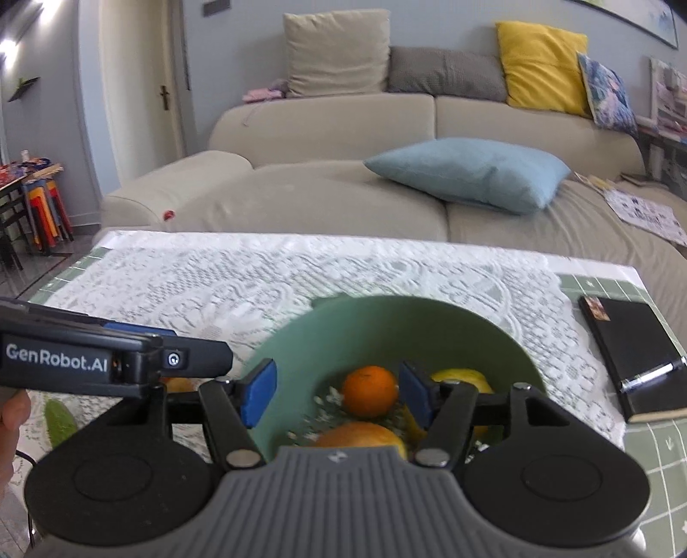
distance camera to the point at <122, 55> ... 1.6 m
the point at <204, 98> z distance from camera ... 1.4 m
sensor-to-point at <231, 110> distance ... 1.3 m
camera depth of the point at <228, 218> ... 0.7 m
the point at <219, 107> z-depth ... 1.4 m
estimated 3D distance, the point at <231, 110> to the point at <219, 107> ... 0.2 m
